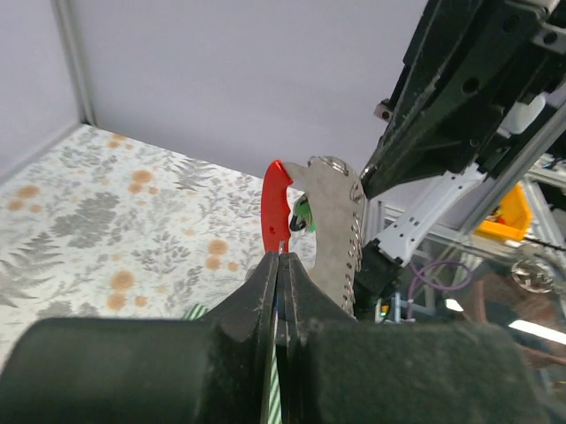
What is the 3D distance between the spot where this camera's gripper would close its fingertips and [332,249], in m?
0.063

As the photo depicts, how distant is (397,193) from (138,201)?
2.024ft

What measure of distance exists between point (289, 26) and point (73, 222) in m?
0.568

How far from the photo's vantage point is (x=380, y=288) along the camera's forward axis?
553 mm

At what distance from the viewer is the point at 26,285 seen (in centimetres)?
55.9

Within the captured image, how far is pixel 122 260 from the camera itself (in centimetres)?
62.6

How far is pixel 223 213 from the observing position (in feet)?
2.487

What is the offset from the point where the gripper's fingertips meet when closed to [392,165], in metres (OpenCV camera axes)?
(0.063, -0.047, 0.040)

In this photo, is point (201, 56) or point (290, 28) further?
point (201, 56)

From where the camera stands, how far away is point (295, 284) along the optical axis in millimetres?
101

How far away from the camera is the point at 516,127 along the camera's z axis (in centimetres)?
46.7

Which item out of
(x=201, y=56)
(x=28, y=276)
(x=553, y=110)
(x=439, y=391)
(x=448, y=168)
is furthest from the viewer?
(x=201, y=56)

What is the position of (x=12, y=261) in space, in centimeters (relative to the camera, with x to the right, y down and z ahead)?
(-46.9, 7.7, 58.4)

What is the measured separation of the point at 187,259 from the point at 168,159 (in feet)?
1.022

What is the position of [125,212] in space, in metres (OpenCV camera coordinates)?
(-0.329, -0.008, 0.704)

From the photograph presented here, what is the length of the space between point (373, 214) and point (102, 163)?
0.658m

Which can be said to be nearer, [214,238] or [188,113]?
[214,238]

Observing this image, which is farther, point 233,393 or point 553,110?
point 553,110

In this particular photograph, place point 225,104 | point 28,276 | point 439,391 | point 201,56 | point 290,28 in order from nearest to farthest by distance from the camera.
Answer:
point 439,391 < point 28,276 < point 290,28 < point 201,56 < point 225,104

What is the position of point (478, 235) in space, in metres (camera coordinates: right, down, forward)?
(0.496, 0.049, 0.873)

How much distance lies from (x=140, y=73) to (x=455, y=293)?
0.871 metres

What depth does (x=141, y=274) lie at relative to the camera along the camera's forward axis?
0.614 m

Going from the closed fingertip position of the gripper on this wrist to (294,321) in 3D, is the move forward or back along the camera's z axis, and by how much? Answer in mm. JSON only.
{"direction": "back", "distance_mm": 75}

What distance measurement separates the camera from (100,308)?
0.555 m

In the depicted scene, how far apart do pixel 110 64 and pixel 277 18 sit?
42.6cm

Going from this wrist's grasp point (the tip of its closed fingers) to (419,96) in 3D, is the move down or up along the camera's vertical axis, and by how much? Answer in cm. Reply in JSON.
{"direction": "up", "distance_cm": 8.6}

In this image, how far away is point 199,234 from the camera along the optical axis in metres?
0.703
